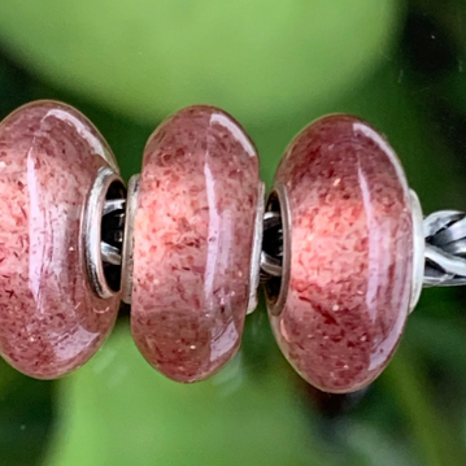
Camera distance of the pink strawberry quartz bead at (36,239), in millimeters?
The pink strawberry quartz bead at (36,239) sits about 55 mm away.
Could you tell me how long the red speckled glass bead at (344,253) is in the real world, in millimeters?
14 mm or so.
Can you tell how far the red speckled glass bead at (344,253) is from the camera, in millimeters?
54 mm or so.
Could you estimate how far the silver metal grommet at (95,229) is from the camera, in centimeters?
I'd estimate 5.6 cm.
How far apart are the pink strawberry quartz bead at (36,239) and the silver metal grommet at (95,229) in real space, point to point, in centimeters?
Close to 0.3 cm.
